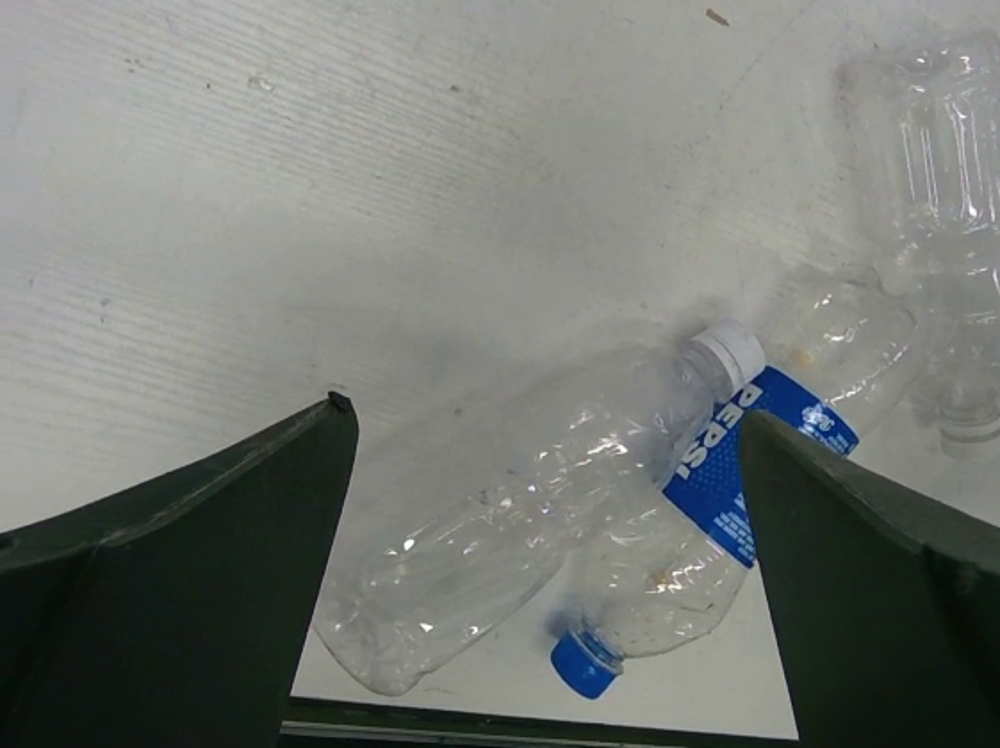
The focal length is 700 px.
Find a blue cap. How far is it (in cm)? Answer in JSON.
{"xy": [583, 661], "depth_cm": 31.2}
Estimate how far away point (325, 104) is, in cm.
26.1
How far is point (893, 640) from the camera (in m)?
0.08
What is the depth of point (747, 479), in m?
0.14
